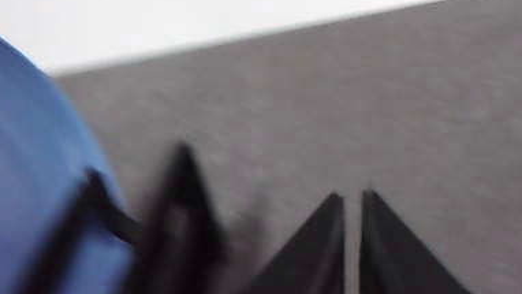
Query: Would the gripper still be short of the blue plate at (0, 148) after advancing 0.35 metres in the direction it points? (Y/N)
Result: N
Query: gripper to the blue plate: go left or go right?
Result: left
